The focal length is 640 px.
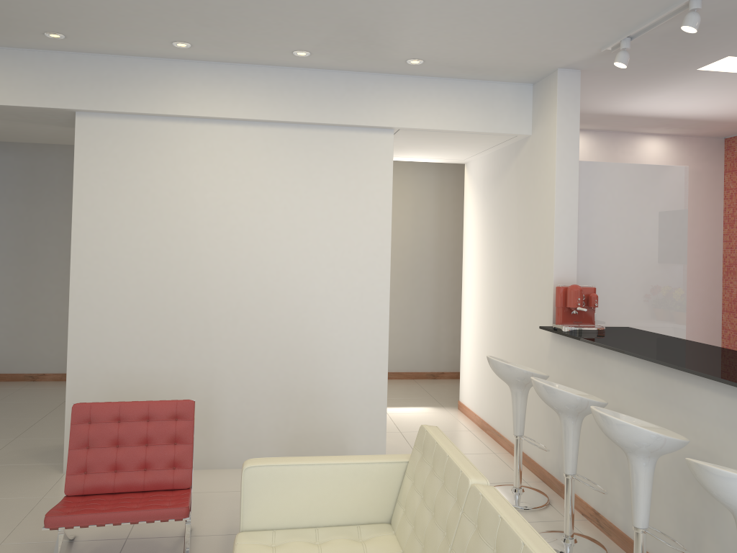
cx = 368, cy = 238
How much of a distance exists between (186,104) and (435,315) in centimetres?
501

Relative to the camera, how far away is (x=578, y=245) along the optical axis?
16.7ft

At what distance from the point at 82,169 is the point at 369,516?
343 centimetres

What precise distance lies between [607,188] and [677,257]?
834mm

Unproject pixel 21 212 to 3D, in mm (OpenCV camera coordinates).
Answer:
(-4383, -338, 8041)

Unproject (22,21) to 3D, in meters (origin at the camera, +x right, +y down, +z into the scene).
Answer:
(-2.26, -1.42, 4.17)

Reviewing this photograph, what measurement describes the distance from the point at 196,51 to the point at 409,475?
3374mm

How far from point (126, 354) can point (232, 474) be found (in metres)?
1.24

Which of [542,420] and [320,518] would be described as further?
[542,420]

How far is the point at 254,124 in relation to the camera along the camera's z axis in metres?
5.10

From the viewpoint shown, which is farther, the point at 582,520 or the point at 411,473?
the point at 582,520

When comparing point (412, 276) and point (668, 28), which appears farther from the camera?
point (412, 276)

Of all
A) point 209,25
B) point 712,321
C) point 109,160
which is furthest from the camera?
point 712,321

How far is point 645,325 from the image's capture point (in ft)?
17.0

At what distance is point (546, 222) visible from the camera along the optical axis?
5.03 metres

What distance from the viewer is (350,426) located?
518 centimetres

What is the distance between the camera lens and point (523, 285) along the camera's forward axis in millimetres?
5448

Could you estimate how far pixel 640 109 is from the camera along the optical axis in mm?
6215

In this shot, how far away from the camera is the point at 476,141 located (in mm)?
5747

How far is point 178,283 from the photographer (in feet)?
16.4

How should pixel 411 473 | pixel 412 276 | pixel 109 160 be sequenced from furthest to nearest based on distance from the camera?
pixel 412 276, pixel 109 160, pixel 411 473

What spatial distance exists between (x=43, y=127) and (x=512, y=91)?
4078 millimetres

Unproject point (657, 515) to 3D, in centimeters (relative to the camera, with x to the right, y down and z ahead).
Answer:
(159, 153, 351)
